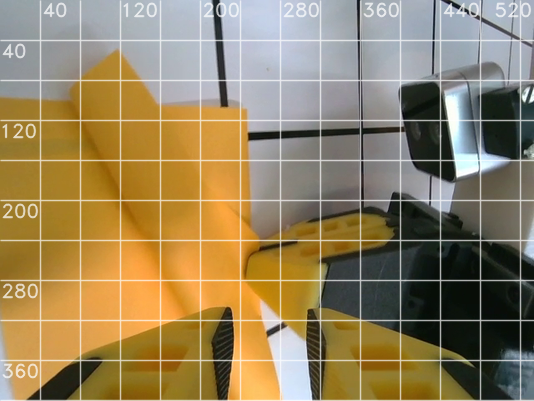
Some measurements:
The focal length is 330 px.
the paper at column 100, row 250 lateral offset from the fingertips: Left 59 mm
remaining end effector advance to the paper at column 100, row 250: 25 mm
